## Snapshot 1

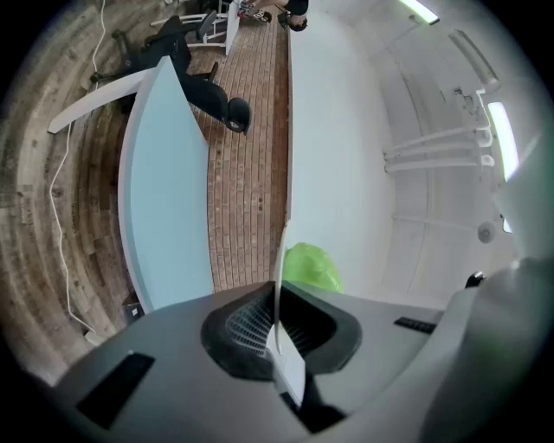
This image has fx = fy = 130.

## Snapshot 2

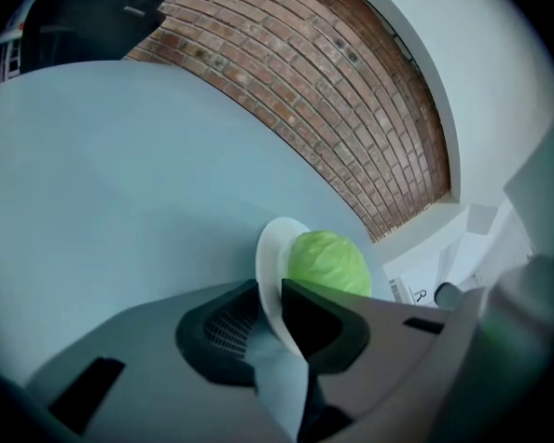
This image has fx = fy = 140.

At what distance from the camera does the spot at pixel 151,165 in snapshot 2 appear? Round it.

approximately 9 cm

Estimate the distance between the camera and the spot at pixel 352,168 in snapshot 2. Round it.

approximately 58 cm

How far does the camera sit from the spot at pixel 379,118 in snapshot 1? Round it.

approximately 120 cm

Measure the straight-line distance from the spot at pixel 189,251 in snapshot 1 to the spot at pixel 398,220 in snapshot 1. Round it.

approximately 227 cm

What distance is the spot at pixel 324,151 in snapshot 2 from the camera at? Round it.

approximately 54 cm

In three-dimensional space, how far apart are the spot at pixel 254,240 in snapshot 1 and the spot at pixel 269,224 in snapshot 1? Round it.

approximately 19 cm

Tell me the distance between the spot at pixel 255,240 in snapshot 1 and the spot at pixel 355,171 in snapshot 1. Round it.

approximately 117 cm

